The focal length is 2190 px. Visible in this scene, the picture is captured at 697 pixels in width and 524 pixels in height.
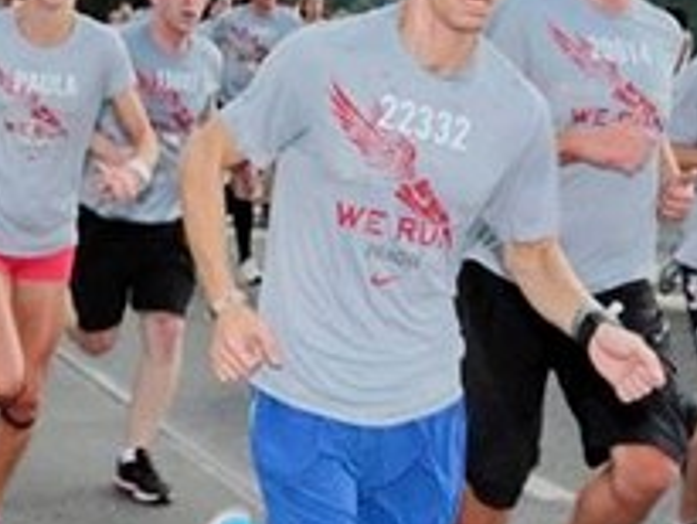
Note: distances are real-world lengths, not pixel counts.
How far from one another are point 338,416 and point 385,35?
688 mm

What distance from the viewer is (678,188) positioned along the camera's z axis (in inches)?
221

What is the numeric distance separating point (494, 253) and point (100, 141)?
1680 mm

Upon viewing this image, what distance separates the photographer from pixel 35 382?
242 inches

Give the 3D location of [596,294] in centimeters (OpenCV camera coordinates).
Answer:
(61, 8, 542)

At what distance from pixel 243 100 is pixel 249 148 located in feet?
0.39

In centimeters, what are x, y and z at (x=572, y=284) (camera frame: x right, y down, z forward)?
(41, 4, 406)

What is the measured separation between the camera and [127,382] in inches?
372

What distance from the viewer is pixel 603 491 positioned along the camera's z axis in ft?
17.1

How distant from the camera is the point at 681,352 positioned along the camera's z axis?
11.3 meters

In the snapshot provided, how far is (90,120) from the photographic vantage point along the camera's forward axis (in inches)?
250

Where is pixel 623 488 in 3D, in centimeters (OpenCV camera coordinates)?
(64, 53, 516)

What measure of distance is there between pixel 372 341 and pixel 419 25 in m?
0.57

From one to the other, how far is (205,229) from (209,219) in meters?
0.02

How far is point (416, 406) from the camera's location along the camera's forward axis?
3.89 m

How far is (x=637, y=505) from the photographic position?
5.18 metres

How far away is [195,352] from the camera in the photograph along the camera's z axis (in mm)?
10478

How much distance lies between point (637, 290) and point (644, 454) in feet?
1.54
